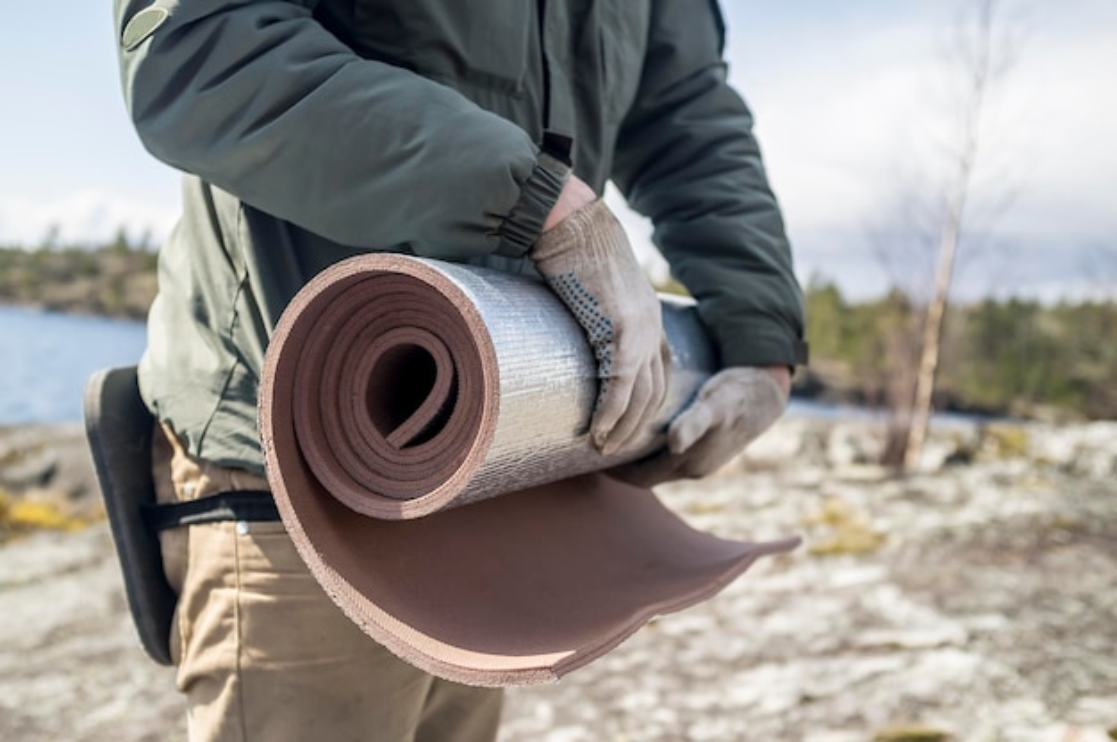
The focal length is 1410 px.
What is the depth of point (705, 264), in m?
1.236
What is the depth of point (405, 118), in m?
0.872
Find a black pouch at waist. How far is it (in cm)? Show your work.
Location: (141, 509)
Edges: (113, 370), (170, 662)
Apparent span = √((170 - 113)² + (662 - 370)²) = 298 px
Physical span ≈ 22.5 cm
Distance = focal length × physical span / apparent span = 1410 × 22.5 / 298 = 106.5 cm
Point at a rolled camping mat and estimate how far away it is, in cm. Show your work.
Location: (489, 441)
Edges: (286, 313), (650, 618)
Apparent span = √((650 - 286)² + (618 - 313)²) = 475 px
Physical span ≈ 30.2 cm
Distance = focal length × physical span / apparent span = 1410 × 30.2 / 475 = 89.6 cm
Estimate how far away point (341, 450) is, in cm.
89.9
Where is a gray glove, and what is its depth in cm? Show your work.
Location: (609, 320)
Edges: (579, 209), (641, 439)
Apparent span = √((641 - 579)² + (439 - 209)²) = 238 px
Physical span ≈ 15.9 cm
Distance = focal length × physical span / apparent span = 1410 × 15.9 / 238 = 94.2 cm
